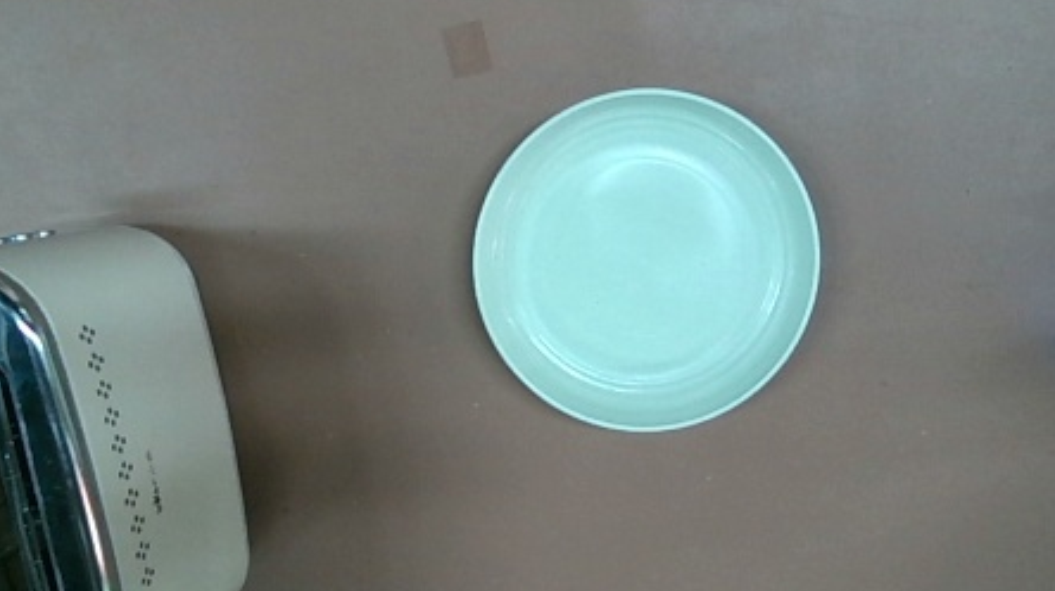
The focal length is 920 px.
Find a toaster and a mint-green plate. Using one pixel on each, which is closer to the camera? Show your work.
Toaster: pixel (29, 380), depth ≈ 38.3 cm
Mint-green plate: pixel (647, 233), depth ≈ 54.4 cm
Compare the depths: 38.3 < 54.4
Answer: toaster
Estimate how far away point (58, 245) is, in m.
0.450
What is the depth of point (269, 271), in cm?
55.9
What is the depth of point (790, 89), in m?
0.538
